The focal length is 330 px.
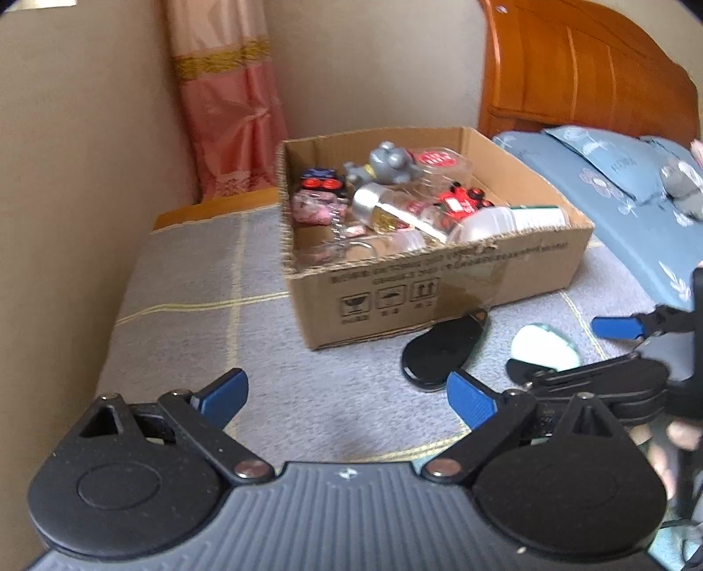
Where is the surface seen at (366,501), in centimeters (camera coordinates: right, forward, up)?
(0.3, 4.9, -3.6)

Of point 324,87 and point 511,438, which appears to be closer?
point 511,438

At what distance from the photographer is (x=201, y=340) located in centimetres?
24.9

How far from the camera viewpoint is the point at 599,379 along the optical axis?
0.131 meters

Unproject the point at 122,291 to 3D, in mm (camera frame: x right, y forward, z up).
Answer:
(-316, 381, 5)

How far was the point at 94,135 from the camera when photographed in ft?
0.994

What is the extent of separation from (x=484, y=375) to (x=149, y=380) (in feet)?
0.846

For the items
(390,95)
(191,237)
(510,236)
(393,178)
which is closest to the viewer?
(510,236)

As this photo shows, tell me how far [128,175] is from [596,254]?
673mm

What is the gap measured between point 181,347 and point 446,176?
305 mm

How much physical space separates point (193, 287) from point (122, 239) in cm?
22.1

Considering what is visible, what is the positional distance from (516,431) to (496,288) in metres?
0.182

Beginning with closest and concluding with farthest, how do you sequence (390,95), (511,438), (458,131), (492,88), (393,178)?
(511,438) < (393,178) < (458,131) < (492,88) < (390,95)

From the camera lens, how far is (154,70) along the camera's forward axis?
46.5 centimetres

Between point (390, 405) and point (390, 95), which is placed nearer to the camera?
point (390, 405)

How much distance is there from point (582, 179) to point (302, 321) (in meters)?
0.895

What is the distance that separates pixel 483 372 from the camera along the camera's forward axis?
22.2 cm

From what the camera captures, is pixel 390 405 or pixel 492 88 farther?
pixel 492 88

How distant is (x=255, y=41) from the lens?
0.533m

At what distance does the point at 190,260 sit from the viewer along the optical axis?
1.041 ft

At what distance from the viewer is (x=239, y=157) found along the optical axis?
27.81 inches

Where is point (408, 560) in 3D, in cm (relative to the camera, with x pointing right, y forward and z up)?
(0.9, 3.6, -3.9)

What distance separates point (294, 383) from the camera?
0.224 m
